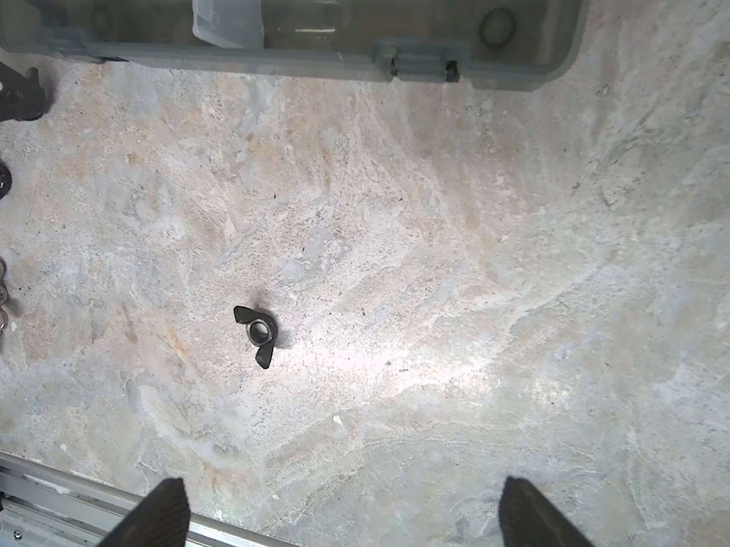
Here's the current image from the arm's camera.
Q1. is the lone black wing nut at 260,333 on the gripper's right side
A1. No.

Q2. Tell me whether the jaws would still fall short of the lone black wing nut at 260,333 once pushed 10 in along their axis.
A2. No.

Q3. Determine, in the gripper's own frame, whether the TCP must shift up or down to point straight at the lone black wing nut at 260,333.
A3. Down.

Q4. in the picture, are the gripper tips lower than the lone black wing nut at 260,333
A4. Yes.

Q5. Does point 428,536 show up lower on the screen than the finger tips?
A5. Yes.

